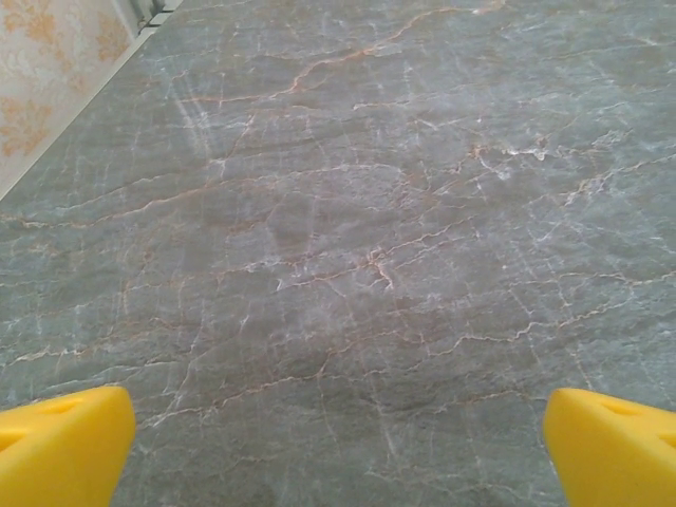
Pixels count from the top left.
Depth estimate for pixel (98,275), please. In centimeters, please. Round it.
roughly 20 centimeters

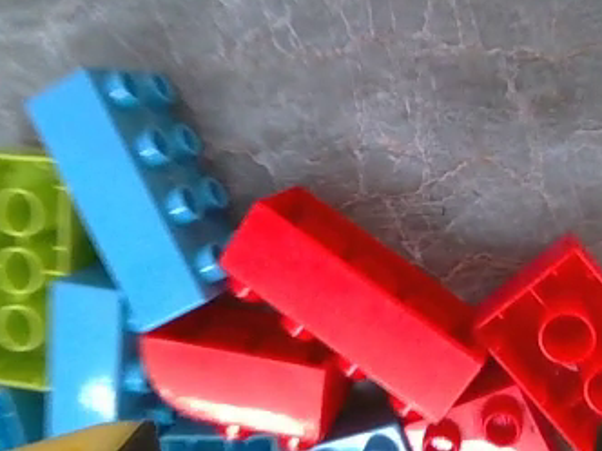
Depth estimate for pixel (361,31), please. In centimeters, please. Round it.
roughly 18 centimeters

